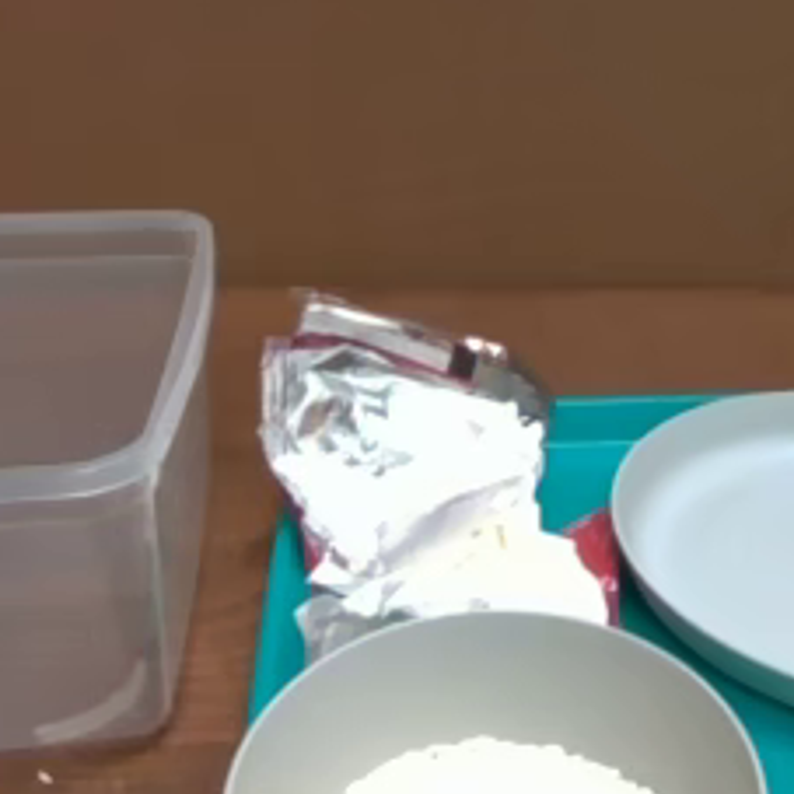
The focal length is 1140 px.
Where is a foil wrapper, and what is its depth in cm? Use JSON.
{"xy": [407, 407], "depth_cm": 39.0}
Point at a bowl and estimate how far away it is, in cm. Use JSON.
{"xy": [508, 676], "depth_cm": 30.3}
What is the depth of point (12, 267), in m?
0.402
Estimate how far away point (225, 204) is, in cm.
60.2
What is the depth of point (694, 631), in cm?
35.2
